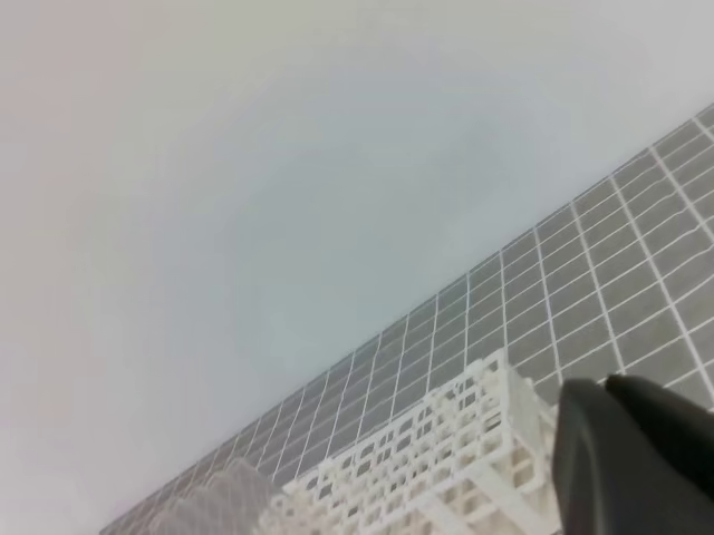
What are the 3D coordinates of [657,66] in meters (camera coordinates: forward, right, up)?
(0.698, 0.319, 0.225)

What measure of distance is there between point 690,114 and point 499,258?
24.7cm

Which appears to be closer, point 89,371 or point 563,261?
point 563,261

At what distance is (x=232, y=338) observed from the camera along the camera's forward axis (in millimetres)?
953

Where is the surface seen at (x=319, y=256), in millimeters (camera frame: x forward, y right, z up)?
(868, -33, 38)

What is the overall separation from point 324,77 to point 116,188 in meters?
0.309

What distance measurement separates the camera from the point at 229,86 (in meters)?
0.780

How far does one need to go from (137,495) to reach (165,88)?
68.7cm

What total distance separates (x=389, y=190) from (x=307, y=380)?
0.316m

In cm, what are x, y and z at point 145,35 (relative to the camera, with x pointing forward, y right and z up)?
(77.0, -22.4, 28.3)

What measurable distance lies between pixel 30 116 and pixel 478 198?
554 millimetres

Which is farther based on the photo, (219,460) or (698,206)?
(219,460)

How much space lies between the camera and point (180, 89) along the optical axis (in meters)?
0.792

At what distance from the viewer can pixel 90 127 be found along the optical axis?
0.834 meters

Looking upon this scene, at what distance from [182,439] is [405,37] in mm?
685

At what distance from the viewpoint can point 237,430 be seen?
1035 mm

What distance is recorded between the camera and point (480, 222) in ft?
2.656

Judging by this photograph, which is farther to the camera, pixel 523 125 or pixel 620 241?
pixel 523 125

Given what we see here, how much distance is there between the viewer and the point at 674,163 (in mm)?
666

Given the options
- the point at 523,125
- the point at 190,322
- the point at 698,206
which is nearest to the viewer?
the point at 698,206

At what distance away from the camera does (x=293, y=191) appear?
83.0 cm

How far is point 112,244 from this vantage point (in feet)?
2.984

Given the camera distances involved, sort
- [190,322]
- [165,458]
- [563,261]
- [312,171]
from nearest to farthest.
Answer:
[563,261]
[312,171]
[190,322]
[165,458]
